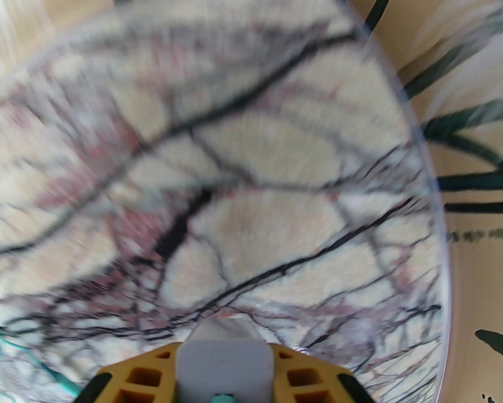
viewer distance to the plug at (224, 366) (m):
0.06
